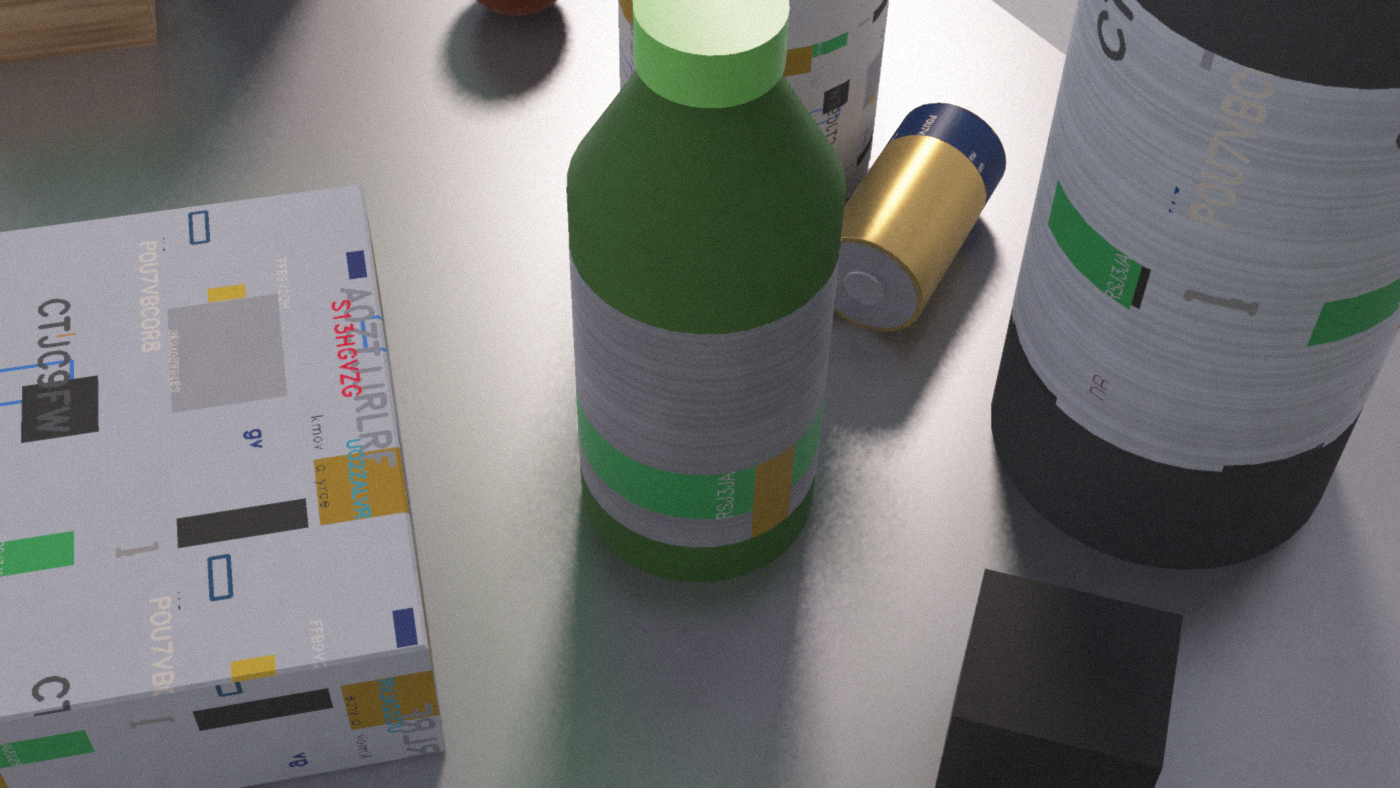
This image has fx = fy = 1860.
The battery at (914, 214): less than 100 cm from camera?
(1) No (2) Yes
(2) Yes
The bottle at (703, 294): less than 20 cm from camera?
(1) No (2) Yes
(1) No
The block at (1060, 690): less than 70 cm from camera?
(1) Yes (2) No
(1) Yes
